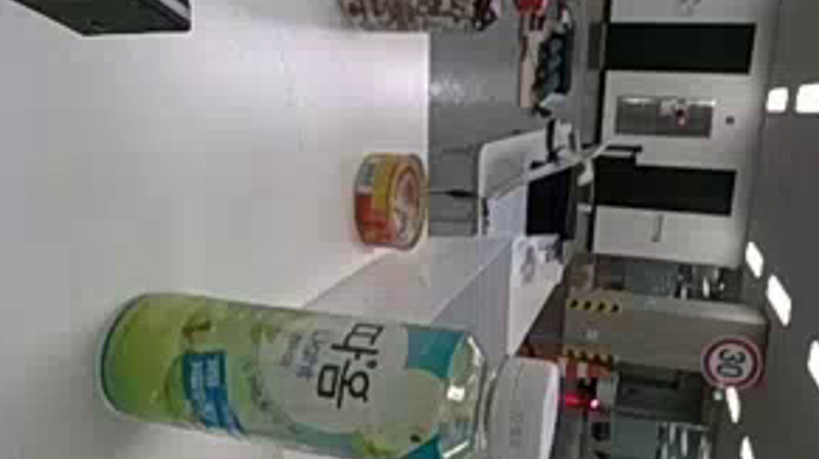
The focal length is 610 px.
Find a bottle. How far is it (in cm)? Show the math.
Pixel: (361, 390)
Edges: (318, 450), (341, 317)
Span in pixels = √((341 - 318)² + (450 - 317)²) = 135 px
Real span ≈ 5.0 cm
Distance from the camera = focal length × real span / span in pixels = 610 × 5.0 / 135 = 22.6 cm
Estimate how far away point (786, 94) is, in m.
7.429
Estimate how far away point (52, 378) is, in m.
0.225
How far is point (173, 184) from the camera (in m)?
0.274
